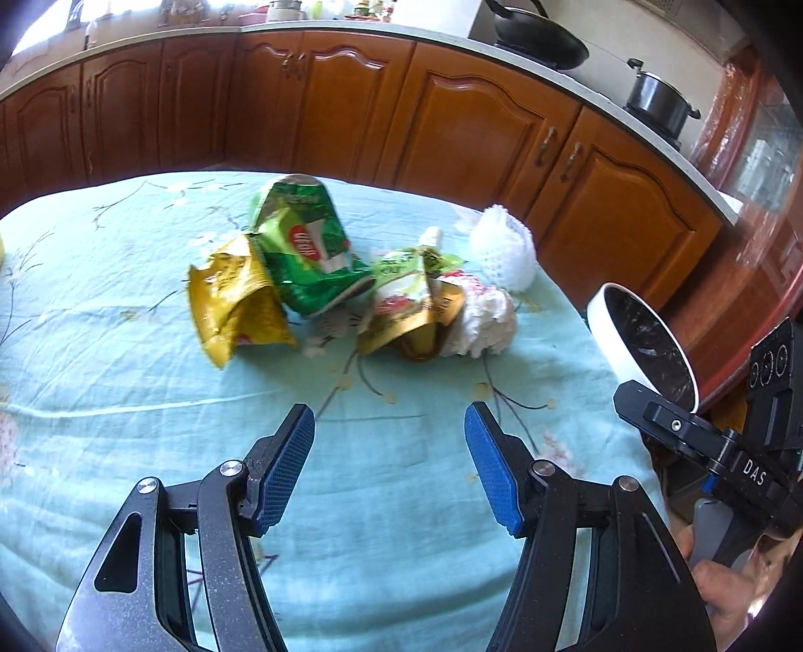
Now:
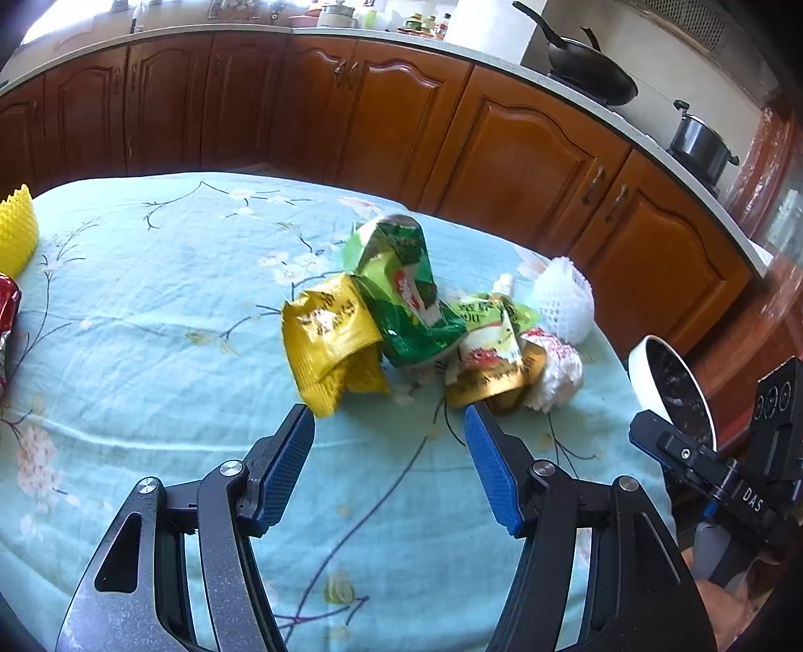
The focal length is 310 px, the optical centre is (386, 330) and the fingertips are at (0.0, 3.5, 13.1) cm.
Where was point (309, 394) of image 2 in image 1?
[210, 346]
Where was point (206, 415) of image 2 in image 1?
[132, 379]
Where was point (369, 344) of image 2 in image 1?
[257, 290]
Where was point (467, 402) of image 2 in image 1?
[375, 347]
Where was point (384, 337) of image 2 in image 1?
[278, 285]
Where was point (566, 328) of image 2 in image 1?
[504, 275]
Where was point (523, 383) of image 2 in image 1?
[430, 321]
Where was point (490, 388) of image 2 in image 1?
[396, 330]
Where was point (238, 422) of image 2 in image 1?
[158, 383]
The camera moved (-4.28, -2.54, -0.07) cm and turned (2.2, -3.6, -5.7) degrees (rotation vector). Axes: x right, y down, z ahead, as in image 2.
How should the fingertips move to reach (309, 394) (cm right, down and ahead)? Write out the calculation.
In image 1: (210, 346)
Lens distortion: too large to triangulate
Estimated depth ~ 13.7 cm
Right of the camera ~ -3.5 cm
Down from the camera ~ 3.0 cm
Offset = (right, down, depth) - fingertips = (-3.5, 3.0, 13.7) - (0.0, 3.5, 13.1) = (-3.5, -0.5, 0.6) cm
Between the fingers? maybe
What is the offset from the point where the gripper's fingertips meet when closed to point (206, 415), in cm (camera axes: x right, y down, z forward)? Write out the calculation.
In image 1: (132, 379)
Lens distortion: too large to triangulate
Estimated depth ~ 13.9 cm
Right of the camera ~ -9.5 cm
Down from the camera ~ 4.5 cm
Offset = (right, down, depth) - fingertips = (-9.5, 4.5, 13.9) - (0.0, 3.5, 13.1) = (-9.5, 1.0, 0.8) cm
Between the fingers? no
